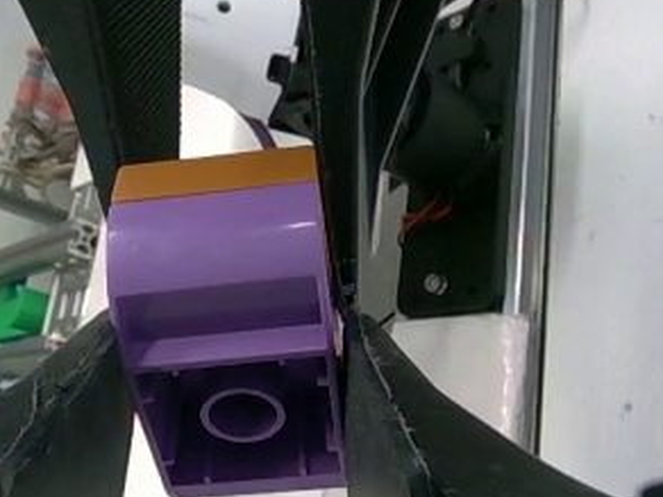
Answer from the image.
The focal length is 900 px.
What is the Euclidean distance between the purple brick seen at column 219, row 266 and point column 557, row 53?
Approx. 17.0 inches
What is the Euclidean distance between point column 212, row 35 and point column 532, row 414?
Approx. 9.6 inches
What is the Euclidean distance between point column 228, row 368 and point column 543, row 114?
Approx. 15.7 inches
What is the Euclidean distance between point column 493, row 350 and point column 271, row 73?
Approx. 7.3 inches
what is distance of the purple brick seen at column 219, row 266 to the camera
Approx. 5.0 inches
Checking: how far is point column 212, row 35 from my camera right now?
Approx. 16.6 inches
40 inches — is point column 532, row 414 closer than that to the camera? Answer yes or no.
Yes
